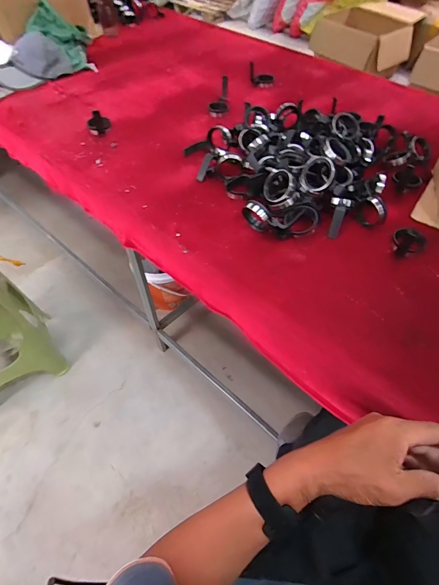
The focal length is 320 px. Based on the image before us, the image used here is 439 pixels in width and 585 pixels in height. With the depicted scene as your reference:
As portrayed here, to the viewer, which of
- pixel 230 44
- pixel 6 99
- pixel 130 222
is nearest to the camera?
pixel 130 222

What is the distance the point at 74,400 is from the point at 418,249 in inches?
45.15

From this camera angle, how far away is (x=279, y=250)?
68.2cm

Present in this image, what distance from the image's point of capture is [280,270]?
643mm

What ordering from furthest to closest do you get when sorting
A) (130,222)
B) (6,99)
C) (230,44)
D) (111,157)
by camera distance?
(230,44)
(6,99)
(111,157)
(130,222)

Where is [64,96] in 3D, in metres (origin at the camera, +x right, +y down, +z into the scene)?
(-0.493, -0.620, 1.088)

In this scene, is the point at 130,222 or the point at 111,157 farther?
the point at 111,157

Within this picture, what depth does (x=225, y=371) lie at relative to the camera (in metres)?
1.190

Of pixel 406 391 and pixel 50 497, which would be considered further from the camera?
pixel 50 497

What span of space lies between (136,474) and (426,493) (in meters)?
0.941

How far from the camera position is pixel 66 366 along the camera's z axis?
117.8 cm

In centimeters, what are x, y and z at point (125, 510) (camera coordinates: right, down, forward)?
(-28.5, 66.9, 93.6)

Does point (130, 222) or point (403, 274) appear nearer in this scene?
point (403, 274)

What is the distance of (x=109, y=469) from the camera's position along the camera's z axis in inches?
39.38

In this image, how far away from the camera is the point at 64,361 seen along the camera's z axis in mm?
1184

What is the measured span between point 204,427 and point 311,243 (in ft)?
2.357

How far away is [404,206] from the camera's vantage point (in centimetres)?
73.3

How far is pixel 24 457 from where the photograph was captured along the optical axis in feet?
3.352

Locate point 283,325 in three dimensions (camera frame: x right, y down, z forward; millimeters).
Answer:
(119, 65, 595)

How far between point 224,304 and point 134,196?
338 mm

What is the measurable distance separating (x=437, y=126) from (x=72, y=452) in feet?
4.979

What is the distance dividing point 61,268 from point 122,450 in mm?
856

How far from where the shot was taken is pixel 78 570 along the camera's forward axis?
0.836m
